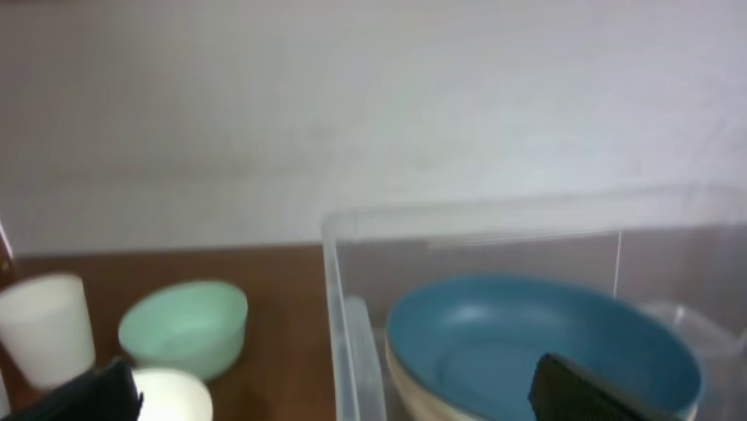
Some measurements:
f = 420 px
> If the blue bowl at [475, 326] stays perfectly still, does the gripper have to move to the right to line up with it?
yes
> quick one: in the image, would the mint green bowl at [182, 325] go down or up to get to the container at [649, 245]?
up
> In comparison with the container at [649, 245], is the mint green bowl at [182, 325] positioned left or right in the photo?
left
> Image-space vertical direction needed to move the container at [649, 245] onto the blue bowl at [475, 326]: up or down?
down
